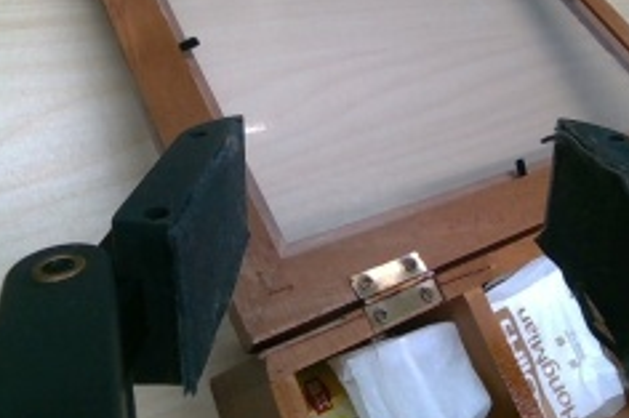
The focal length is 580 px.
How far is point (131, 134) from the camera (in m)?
0.199
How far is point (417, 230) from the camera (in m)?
0.172
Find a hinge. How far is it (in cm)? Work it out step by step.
Position in the image: (395, 288)
Endpoints: (384, 264), (410, 316)
Span in the image = √((410 - 384)² + (316 - 264)²) = 58 px
Actual span ≈ 1.5 cm
Distance from the camera = focal length × actual span / span in the image = 580 × 1.5 / 58 = 15.0 cm
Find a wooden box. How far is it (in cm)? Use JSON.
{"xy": [377, 19], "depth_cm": 27.9}
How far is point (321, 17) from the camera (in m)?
0.264
